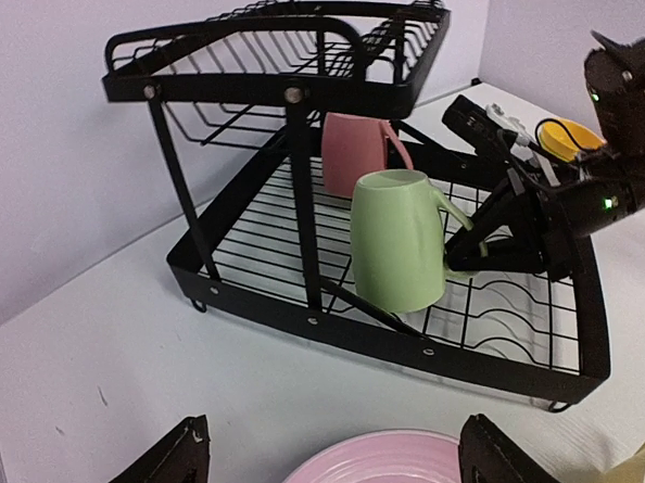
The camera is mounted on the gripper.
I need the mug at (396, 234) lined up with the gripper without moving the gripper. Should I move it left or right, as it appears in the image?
left

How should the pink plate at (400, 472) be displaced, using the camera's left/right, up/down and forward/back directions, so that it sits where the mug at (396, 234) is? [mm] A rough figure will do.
left by 2, up by 175, forward by 34

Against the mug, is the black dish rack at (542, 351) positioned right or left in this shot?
right

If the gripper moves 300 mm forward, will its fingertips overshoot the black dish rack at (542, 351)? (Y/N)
Y

